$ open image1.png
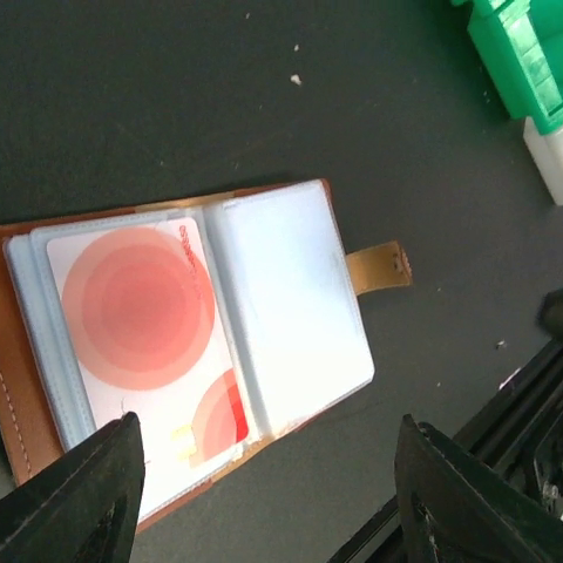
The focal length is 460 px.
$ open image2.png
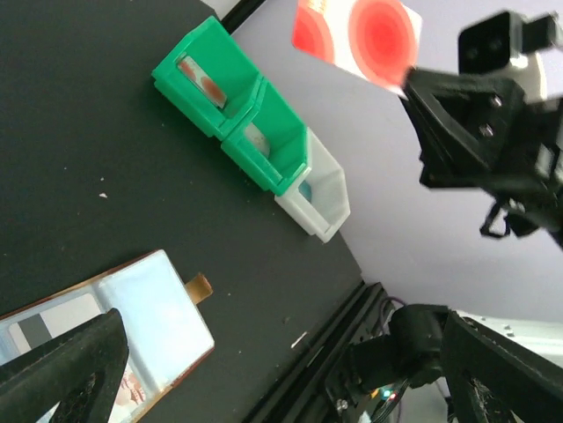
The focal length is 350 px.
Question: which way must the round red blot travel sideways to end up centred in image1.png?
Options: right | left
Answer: right

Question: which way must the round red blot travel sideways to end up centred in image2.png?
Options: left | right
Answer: left

